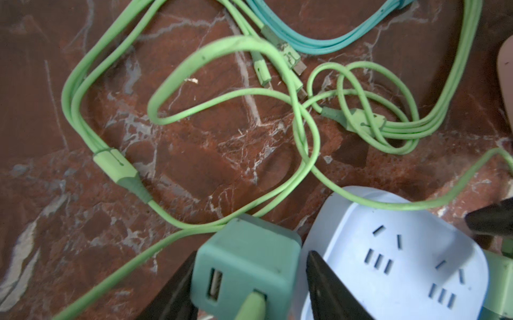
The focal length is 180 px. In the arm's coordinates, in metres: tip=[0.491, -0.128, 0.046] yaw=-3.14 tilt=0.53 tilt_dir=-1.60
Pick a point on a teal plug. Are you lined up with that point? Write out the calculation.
Teal plug: at (248, 258)
Going straight down, the gripper lands at: (253, 262)
Error right in the image ≈ -0.002 m
Error up in the image ≈ 0.013 m
Image right, in the arm's axes = (cos(yaw), sin(yaw)) = (cos(-3.14), sin(-3.14)) = (-1.000, -0.002)
Image up, in the arm's axes = (-sin(yaw), cos(yaw)) = (0.002, -1.000)
Move = error right × image right + error up × image up = -0.002 × (-1.000, -0.002) + 0.013 × (0.002, -1.000) = (0.002, -0.013) m
Target = tip + move = (0.491, -0.128) + (0.002, -0.013) = (0.493, -0.141) m
Distance to move = √(0.002² + (-0.013)²) = 0.013 m
Lined up (within 0.02 m)? 0.013 < 0.02, so yes
